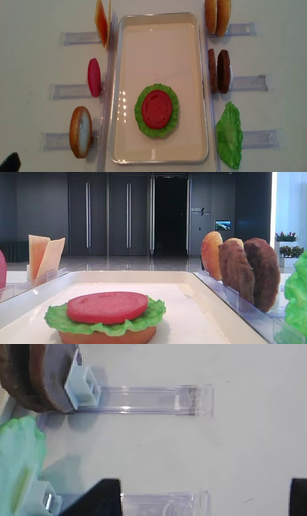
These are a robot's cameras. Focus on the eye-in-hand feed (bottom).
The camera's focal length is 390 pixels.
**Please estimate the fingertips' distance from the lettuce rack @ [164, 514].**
I estimate 0.221m.

